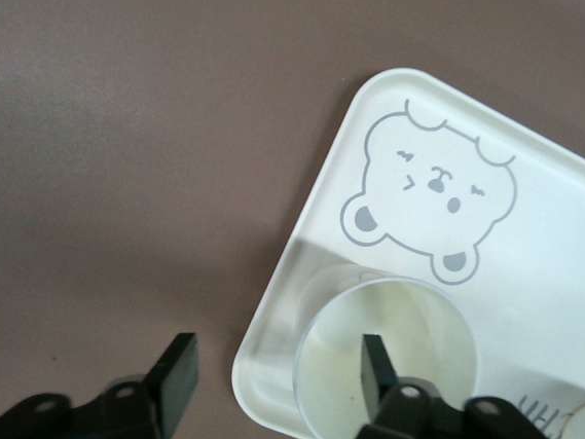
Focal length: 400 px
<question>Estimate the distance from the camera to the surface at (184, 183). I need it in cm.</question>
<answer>22.7</answer>
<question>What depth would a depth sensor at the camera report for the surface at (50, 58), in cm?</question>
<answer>21.6</answer>
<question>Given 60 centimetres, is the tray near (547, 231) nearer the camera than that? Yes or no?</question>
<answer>yes</answer>
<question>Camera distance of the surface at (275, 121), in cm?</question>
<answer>22.9</answer>
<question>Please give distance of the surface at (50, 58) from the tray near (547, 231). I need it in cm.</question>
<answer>30.9</answer>
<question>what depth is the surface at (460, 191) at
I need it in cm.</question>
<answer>23.9</answer>
